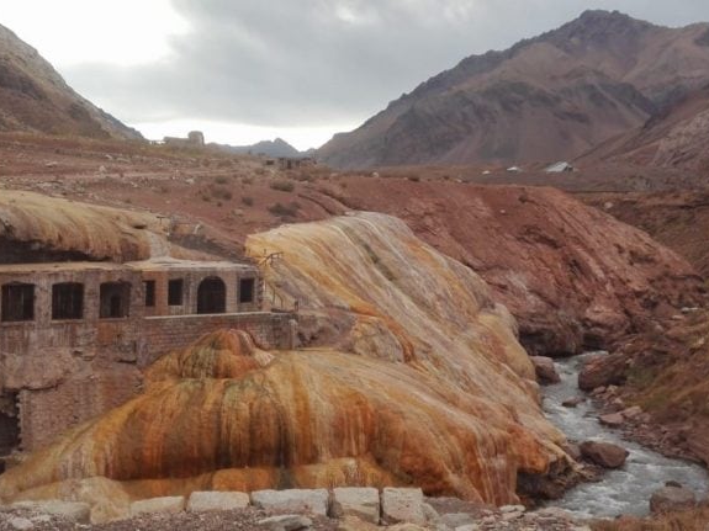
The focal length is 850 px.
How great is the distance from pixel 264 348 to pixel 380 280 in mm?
11546

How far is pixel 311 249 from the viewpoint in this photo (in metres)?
32.9

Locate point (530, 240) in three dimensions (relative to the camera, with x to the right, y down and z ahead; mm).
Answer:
(11865, -1661, 57784)

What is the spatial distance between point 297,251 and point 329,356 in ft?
26.1

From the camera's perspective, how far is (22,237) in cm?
2259

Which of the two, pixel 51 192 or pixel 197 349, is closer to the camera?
pixel 197 349

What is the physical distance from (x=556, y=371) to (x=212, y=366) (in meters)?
27.2

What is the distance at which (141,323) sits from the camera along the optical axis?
22.7 meters

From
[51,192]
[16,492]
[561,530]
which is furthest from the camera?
[51,192]

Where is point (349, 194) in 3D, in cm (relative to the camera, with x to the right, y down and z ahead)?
(-30, -436, 5195)

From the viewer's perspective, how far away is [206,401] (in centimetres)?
2107

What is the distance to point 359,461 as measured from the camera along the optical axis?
69.7ft

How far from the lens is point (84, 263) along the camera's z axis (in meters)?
23.6

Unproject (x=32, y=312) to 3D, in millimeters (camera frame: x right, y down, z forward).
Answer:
(-8316, 1211, 21794)

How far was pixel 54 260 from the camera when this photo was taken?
23.6 m

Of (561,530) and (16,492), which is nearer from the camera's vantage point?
(561,530)

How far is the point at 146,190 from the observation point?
36.9 metres

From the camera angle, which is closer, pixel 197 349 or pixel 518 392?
pixel 197 349

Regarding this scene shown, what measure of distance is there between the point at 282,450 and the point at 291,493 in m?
3.03

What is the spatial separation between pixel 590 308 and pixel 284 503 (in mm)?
40044

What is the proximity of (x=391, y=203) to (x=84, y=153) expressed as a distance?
18.9 metres

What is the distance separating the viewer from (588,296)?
5481cm

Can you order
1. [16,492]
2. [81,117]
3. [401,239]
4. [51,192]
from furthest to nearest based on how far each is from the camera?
[81,117], [401,239], [51,192], [16,492]
